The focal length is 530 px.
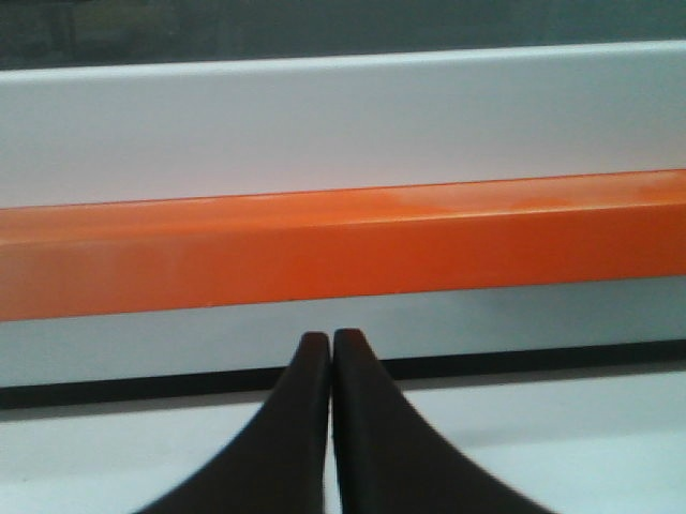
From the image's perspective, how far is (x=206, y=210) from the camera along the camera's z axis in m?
0.136

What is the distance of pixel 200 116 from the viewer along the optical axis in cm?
13.7

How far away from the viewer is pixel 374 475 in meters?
0.064

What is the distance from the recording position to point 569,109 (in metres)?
0.146

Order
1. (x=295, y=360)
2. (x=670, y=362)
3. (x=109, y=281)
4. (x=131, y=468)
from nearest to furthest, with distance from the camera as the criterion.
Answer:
1. (x=295, y=360)
2. (x=109, y=281)
3. (x=131, y=468)
4. (x=670, y=362)

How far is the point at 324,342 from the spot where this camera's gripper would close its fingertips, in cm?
1.4

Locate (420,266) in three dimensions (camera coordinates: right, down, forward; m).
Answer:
(0.023, 0.008, 0.134)

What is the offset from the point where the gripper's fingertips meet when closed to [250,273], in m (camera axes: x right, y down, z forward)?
(-0.021, -0.020, 0.010)

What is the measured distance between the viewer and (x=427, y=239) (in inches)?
5.18

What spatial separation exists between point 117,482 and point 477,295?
0.118m

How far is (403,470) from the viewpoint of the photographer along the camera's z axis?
6.6 centimetres

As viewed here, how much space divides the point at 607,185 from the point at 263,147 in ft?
0.315

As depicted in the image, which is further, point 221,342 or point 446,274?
point 221,342

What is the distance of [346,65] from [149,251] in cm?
6.8

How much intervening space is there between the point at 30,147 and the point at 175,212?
4.2 centimetres

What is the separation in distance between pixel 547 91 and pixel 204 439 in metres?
0.141

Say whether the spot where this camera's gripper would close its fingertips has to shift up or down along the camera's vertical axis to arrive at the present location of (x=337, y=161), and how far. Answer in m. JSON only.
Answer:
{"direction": "up", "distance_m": 0.050}

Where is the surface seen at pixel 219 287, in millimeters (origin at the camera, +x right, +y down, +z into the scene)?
(-28, 14, 132)

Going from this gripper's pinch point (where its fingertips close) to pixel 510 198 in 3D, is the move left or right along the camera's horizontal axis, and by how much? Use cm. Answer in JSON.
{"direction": "right", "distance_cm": 4.7}

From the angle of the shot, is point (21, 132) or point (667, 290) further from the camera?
point (667, 290)

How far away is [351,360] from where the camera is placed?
9.9cm

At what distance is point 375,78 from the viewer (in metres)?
0.137

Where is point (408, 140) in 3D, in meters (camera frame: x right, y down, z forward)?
(0.021, -0.026, 0.145)

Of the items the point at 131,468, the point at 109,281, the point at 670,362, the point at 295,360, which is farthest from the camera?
the point at 670,362

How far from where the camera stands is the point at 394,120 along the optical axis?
0.467 feet

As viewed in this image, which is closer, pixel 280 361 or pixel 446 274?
pixel 446 274
